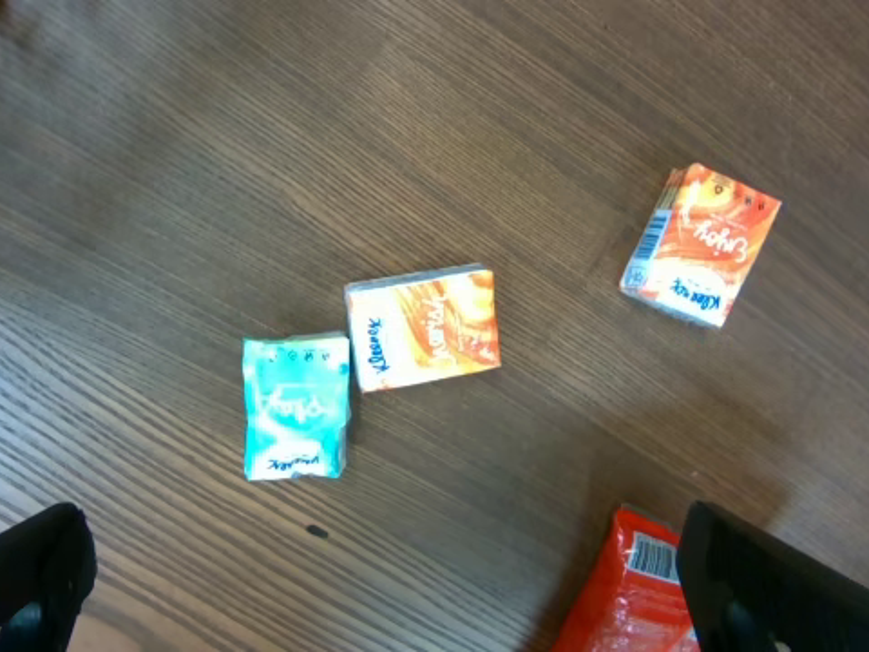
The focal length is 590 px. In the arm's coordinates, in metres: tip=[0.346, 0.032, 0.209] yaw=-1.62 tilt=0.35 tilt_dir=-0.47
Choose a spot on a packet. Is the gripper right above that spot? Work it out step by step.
Packet: pixel (296, 368)
Going straight down, the gripper lands at: (328, 343)
Error right in the picture ≈ -0.015 m
Error up in the picture ≈ -0.011 m
Picture right, in the arm's axes = (cos(yaw), sin(yaw)) = (cos(-1.62), sin(-1.62)) = (-0.049, -0.999)
Picture up, in the arm's axes = (-sin(yaw), cos(yaw)) = (0.999, -0.049)
Move = error right × picture right + error up × picture up = -0.015 × (-0.049, -0.999) + (-0.011) × (0.999, -0.049) = (-0.010, 0.016) m
Goal = tip + move = (0.346, 0.032) + (-0.010, 0.016) = (0.336, 0.048) m
Distance to move = √((-0.010)² + 0.016²) = 0.019 m
Lined up (within 0.02 m)? 0.019 < 0.02, so yes
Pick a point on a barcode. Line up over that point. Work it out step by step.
Barcode: pixel (652, 553)
Going straight down, the gripper lands at: (328, 343)
Error right in the picture ≈ 0.181 m
Error up in the picture ≈ -0.124 m
Picture right, in the arm's axes = (cos(yaw), sin(yaw)) = (cos(-1.62), sin(-1.62)) = (-0.049, -0.999)
Picture up, in the arm's axes = (-sin(yaw), cos(yaw)) = (0.999, -0.049)
Move = error right × picture right + error up × picture up = 0.181 × (-0.049, -0.999) + (-0.124) × (0.999, -0.049) = (-0.133, -0.175) m
Goal = tip + move = (0.346, 0.032) + (-0.133, -0.175) = (0.213, -0.143) m
Distance to move = √((-0.133)² + (-0.175)²) = 0.220 m
Lined up already (within 0.02 m)? 0.220 ≥ 0.02, so no
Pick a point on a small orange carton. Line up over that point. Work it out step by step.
Small orange carton: pixel (714, 216)
Going straight down, the gripper lands at: (328, 343)
Error right in the picture ≈ 0.196 m
Error up in the picture ≈ 0.063 m
Picture right, in the arm's axes = (cos(yaw), sin(yaw)) = (cos(-1.62), sin(-1.62)) = (-0.049, -0.999)
Picture up, in the arm's axes = (-sin(yaw), cos(yaw)) = (0.999, -0.049)
Move = error right × picture right + error up × picture up = 0.196 × (-0.049, -0.999) + 0.063 × (0.999, -0.049) = (0.053, -0.199) m
Goal = tip + move = (0.346, 0.032) + (0.053, -0.199) = (0.399, -0.167) m
Distance to move = √(0.053² + (-0.199)²) = 0.206 m
Lined up already (within 0.02 m)? 0.206 ≥ 0.02, so no
